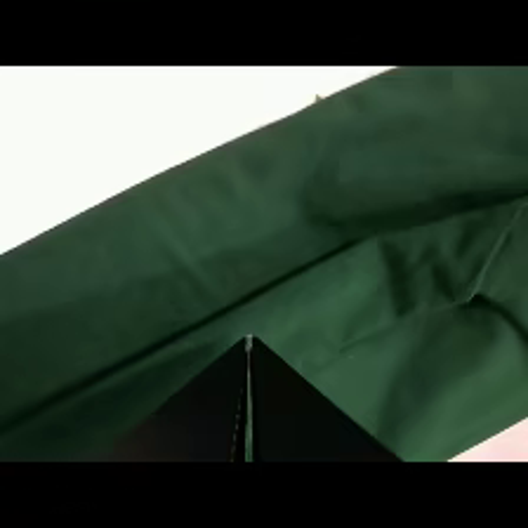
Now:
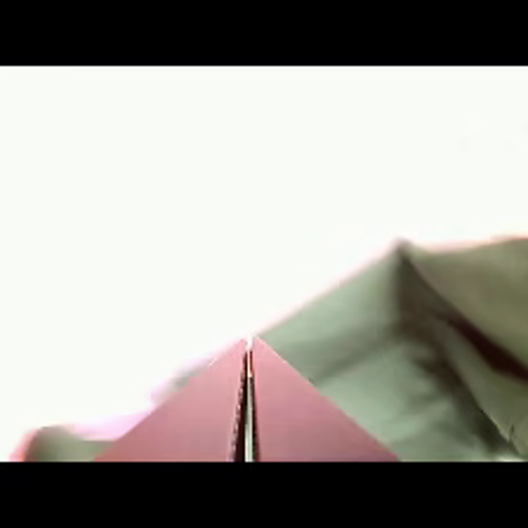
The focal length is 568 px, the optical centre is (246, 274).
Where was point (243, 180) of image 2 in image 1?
out of view
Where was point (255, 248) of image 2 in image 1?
out of view
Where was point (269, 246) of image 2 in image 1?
out of view
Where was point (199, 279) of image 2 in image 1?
out of view
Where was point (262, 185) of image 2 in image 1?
out of view
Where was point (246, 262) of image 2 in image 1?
out of view
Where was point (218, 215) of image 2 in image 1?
out of view
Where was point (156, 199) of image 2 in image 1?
out of view
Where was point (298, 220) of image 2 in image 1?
out of view
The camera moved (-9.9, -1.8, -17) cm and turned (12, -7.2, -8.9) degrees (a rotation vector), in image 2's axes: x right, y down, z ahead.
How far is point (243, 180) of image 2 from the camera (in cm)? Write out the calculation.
Same point in image 1: out of view, so can't triangulate
Depth ≈ 35.4 cm
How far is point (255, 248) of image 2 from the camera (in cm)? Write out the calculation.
Same point in image 1: out of view, so can't triangulate
Depth ≈ 35.6 cm
